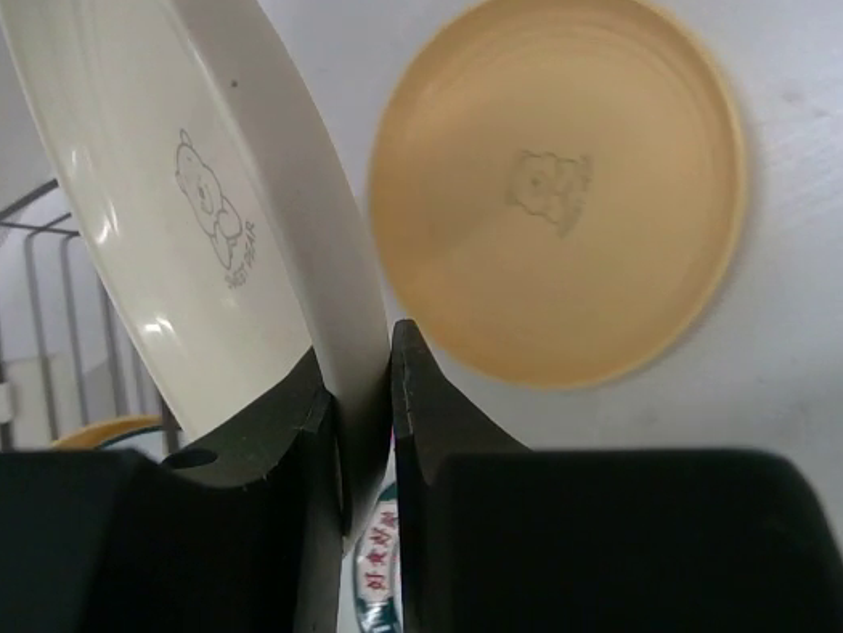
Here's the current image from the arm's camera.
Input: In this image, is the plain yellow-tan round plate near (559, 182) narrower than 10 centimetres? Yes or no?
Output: No.
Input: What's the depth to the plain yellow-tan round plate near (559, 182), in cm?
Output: ~32.3 centimetres.
